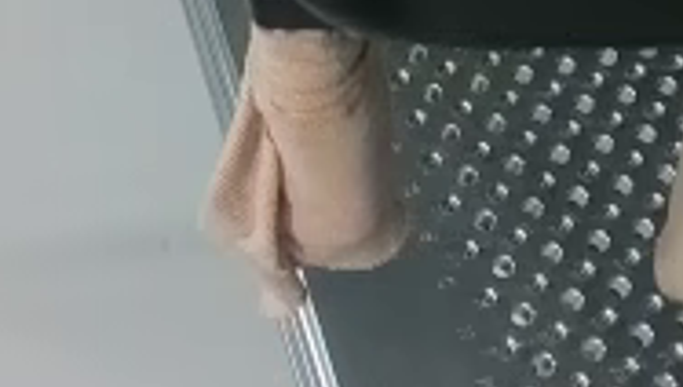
point (567, 279) depth (from camera): 41cm
viewer distance to point (89, 136): 44cm
camera depth of point (60, 345): 39cm
Euclidean point (5, 89)–point (89, 136): 4cm
point (447, 319) distance from point (60, 345): 13cm
